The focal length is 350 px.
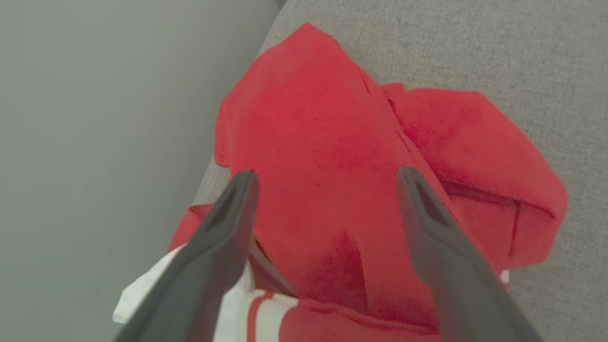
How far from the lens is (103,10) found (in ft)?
1.082

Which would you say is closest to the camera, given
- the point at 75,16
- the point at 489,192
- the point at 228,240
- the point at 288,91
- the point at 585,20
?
the point at 228,240

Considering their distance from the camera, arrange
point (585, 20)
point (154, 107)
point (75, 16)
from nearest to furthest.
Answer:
point (585, 20), point (75, 16), point (154, 107)

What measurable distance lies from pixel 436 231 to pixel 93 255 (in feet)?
1.417

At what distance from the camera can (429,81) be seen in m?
0.215

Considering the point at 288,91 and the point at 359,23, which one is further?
the point at 359,23

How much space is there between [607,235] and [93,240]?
457 mm

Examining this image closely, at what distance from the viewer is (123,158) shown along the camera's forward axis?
16.14 inches

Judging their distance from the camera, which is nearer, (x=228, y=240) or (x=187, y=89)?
(x=228, y=240)

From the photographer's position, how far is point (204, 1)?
0.435m

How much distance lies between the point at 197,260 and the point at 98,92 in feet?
1.131

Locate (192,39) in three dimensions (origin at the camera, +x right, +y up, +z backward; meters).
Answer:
(-0.136, 0.162, -0.439)

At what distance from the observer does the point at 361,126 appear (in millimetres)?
154

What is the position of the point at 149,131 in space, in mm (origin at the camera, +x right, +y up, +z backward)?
(-179, 47, -429)

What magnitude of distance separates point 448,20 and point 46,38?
1.036 ft

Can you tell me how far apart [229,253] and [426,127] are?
0.118 m

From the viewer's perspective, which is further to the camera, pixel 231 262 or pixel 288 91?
pixel 288 91

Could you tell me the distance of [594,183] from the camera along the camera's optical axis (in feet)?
0.564

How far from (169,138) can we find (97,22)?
15.9cm

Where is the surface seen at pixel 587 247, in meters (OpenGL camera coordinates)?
(0.147, -0.040, -0.165)

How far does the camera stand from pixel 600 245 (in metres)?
0.164

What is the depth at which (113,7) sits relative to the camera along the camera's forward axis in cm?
33.7

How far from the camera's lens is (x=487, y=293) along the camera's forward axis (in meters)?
0.063
